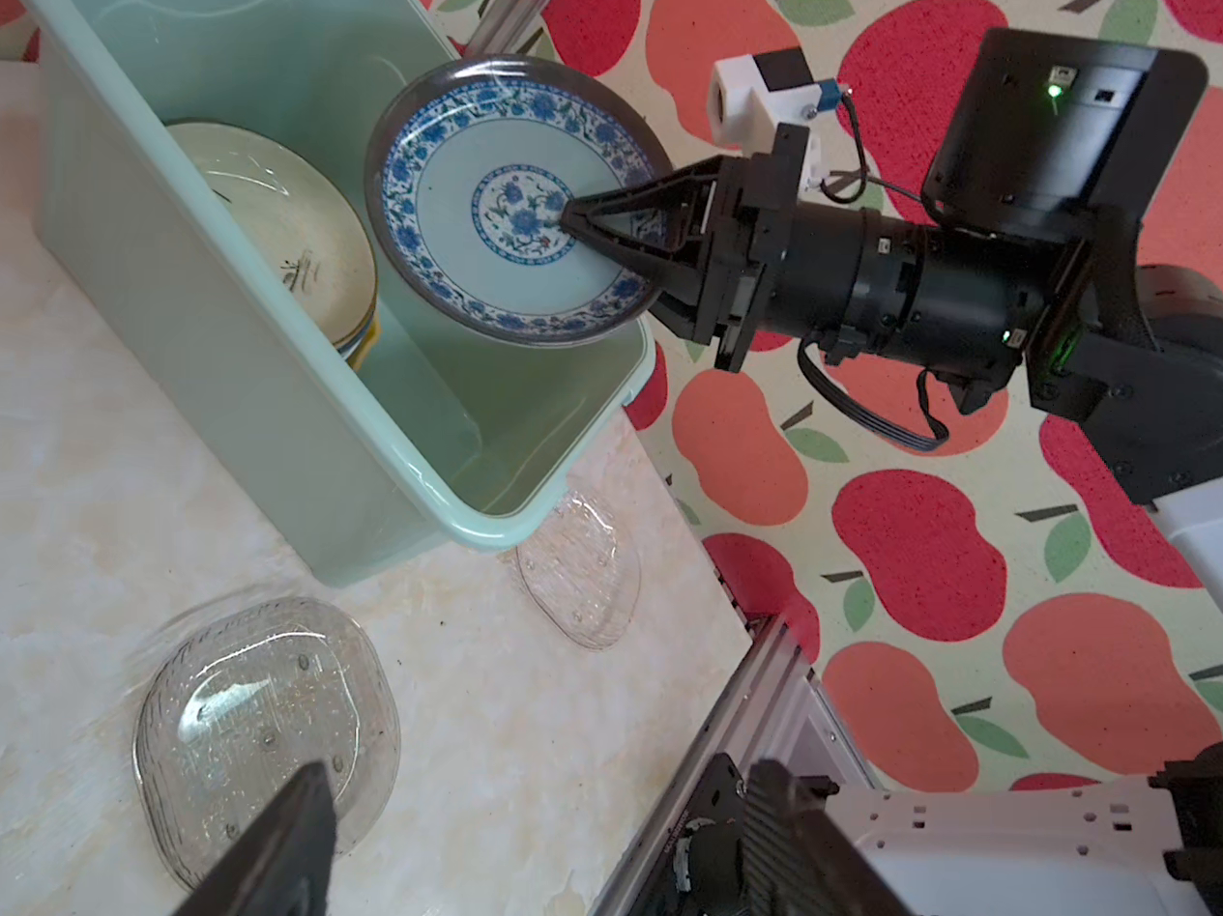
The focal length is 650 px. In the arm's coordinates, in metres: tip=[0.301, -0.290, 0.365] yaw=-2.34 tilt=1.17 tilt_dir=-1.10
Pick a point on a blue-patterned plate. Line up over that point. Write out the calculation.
Blue-patterned plate: pixel (502, 135)
Going straight down, the gripper lands at: (118, 866)
Error right in the image ~ 0.042 m
Error up in the image ~ 0.286 m
Image right, in the arm's axes = (cos(yaw), sin(yaw)) = (cos(-2.34), sin(-2.34)) = (-0.696, -0.718)
Image up, in the arm's axes = (-sin(yaw), cos(yaw)) = (0.718, -0.696)
Move = error right * image right + error up * image up = 0.042 * (-0.696, -0.718) + 0.286 * (0.718, -0.696) = (0.176, -0.229) m
New position = tip + move = (0.301, -0.290) + (0.176, -0.229) = (0.477, -0.519) m
Length of the move = sqrt(0.176**2 + (-0.229)**2) = 0.289 m
Lined up already (within 0.02 m)? 0.289 >= 0.02, so no
